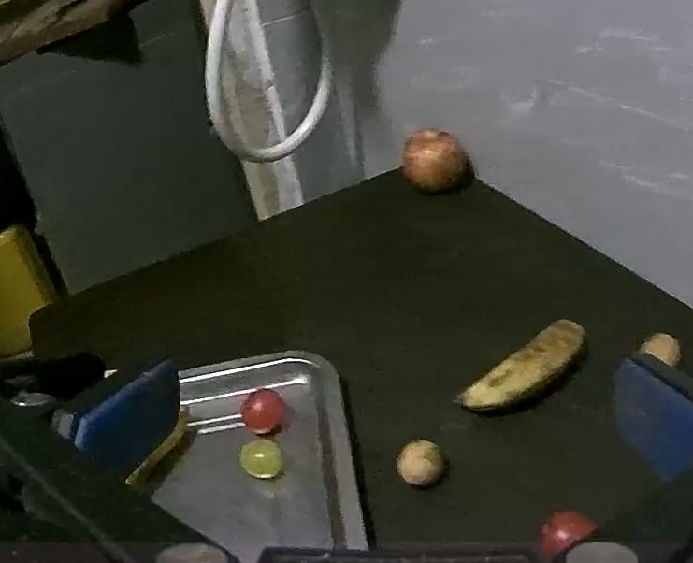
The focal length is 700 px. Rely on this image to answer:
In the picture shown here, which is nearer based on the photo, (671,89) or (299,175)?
(671,89)

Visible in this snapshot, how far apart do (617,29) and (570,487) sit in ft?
1.04

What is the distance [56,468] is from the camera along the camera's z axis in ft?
0.25

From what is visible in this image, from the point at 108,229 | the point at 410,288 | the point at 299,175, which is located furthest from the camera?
the point at 108,229

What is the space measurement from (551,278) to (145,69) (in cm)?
94.7

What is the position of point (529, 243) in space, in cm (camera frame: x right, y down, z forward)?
(16.3, -3.2, 61.1)

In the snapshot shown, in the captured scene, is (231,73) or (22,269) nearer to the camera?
(231,73)

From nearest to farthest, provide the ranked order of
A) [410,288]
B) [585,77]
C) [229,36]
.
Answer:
[585,77], [410,288], [229,36]

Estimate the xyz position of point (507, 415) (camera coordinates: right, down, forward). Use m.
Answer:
(0.106, 0.092, 0.458)

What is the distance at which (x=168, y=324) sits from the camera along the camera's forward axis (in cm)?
61.6

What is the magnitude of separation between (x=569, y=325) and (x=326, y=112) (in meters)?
0.61

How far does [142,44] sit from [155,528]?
1.28 m

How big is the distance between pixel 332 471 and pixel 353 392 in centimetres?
8.2

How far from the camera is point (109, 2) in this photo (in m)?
1.10

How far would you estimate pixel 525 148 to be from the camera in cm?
62.7

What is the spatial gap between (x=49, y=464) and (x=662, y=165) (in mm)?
486

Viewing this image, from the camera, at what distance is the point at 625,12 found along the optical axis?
1.433 ft

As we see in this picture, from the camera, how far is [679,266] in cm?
49.7

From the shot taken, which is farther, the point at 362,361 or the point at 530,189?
the point at 530,189

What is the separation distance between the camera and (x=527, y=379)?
1.453 ft

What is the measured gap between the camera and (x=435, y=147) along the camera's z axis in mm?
688

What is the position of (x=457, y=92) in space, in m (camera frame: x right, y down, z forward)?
(0.113, -0.192, 0.689)

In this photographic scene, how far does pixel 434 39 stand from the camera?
68.6 centimetres
